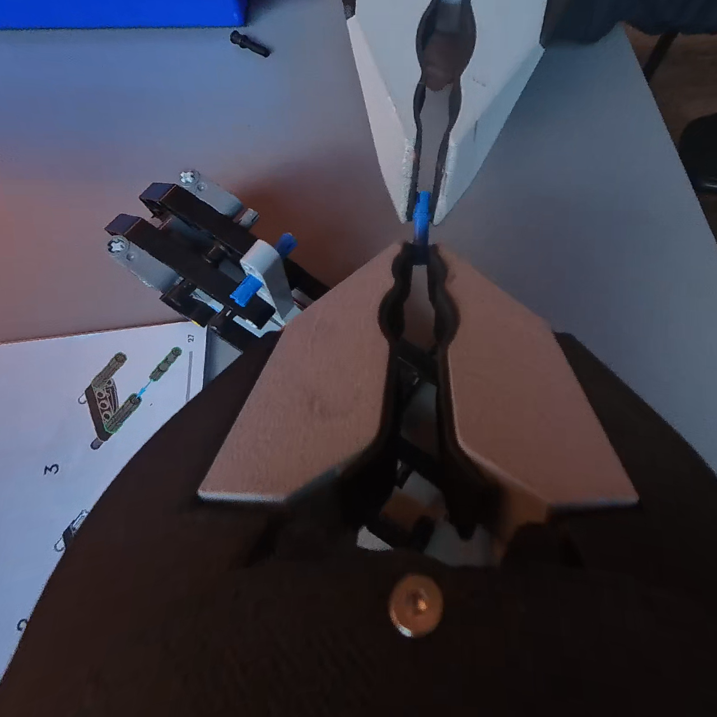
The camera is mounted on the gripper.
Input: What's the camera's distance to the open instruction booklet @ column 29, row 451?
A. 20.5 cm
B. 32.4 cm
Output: A. 20.5 cm
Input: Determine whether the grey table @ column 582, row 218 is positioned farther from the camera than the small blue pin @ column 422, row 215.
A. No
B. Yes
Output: B. Yes
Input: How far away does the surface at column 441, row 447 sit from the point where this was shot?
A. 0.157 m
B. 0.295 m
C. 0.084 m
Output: C. 0.084 m
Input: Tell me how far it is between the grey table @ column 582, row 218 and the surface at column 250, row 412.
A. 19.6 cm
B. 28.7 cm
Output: A. 19.6 cm
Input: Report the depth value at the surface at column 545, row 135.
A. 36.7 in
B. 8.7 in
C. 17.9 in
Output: B. 8.7 in
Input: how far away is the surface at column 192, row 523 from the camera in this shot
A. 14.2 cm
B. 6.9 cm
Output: B. 6.9 cm
